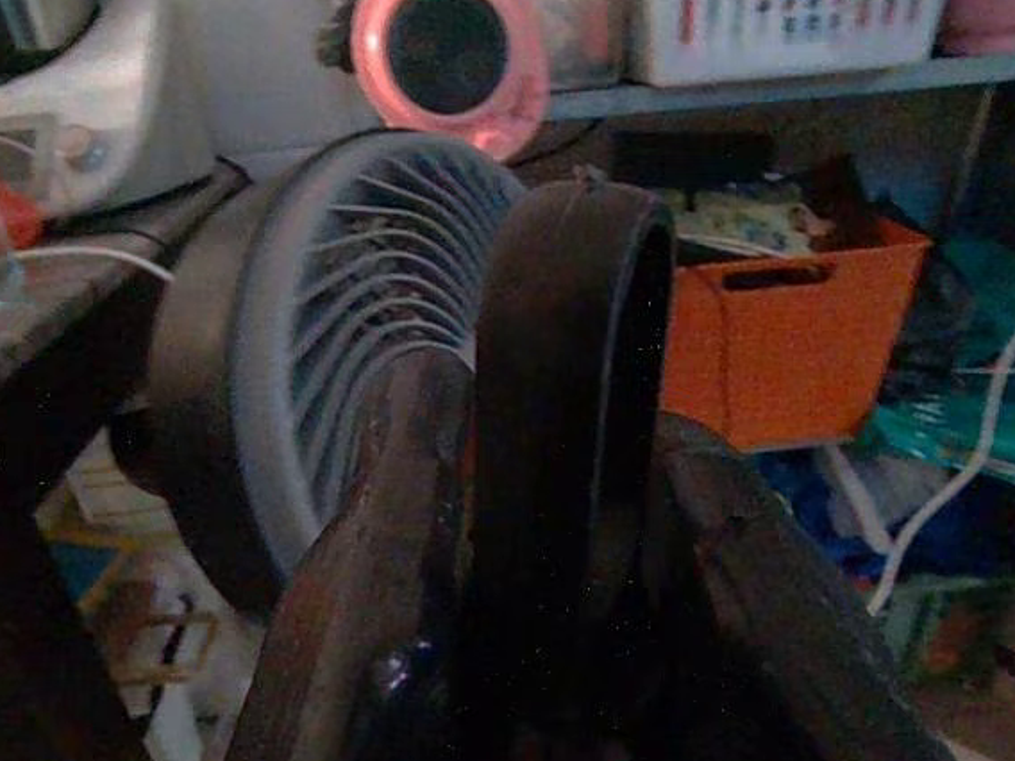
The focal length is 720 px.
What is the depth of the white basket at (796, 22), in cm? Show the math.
Actual span ≈ 21.9 cm
Endpoints: (637, 22), (937, 22)
Apparent span = 937 - 637 = 300 px
Depth = focal length · actual span / apparent span = 720 · 21.9 / 300 = 52.6 cm
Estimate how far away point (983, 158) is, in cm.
90.6
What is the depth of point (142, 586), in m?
0.79
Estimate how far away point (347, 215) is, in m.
0.27
